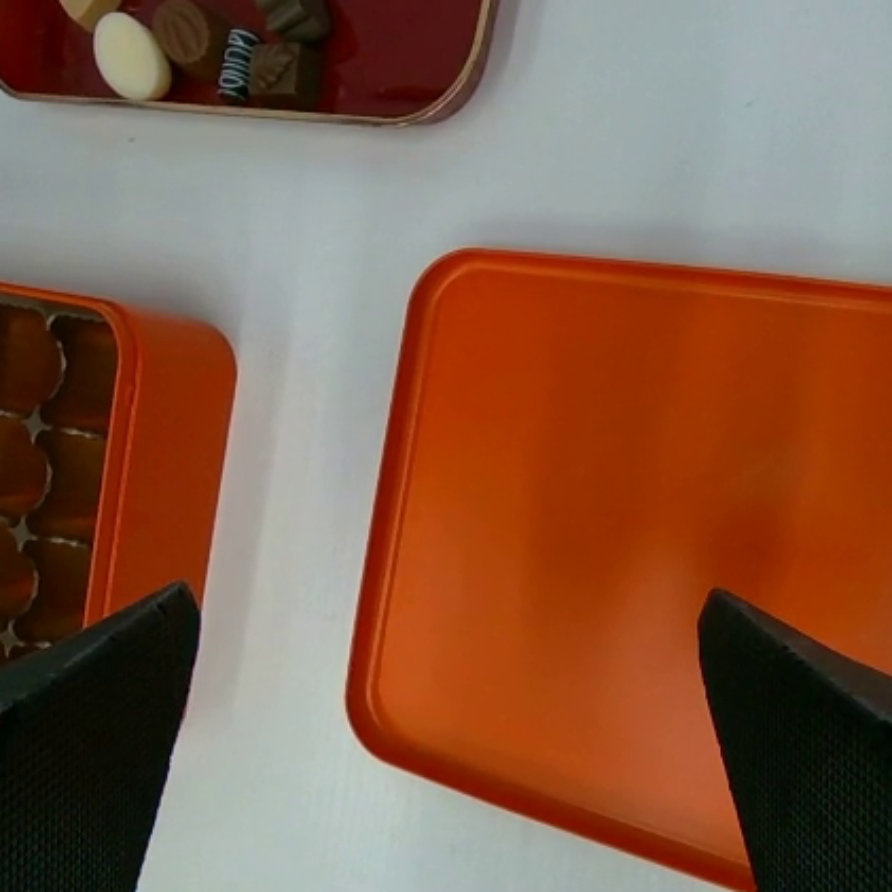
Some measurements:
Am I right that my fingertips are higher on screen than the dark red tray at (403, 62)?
No.
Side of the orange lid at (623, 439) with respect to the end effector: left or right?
Right.
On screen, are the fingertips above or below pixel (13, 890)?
Above.
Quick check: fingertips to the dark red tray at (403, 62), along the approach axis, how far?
0.230 m.
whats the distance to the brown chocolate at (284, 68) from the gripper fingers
0.241 m.
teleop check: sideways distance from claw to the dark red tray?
Left: 0.019 m.
